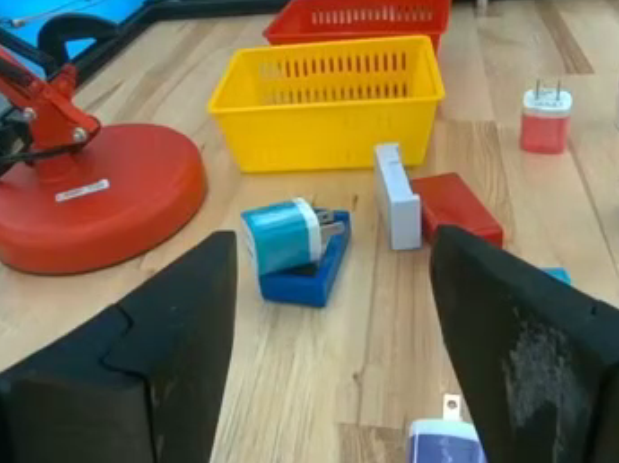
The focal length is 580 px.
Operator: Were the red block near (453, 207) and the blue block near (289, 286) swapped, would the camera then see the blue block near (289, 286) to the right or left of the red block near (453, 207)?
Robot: Right.
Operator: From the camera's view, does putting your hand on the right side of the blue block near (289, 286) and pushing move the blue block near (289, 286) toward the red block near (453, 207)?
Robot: No.
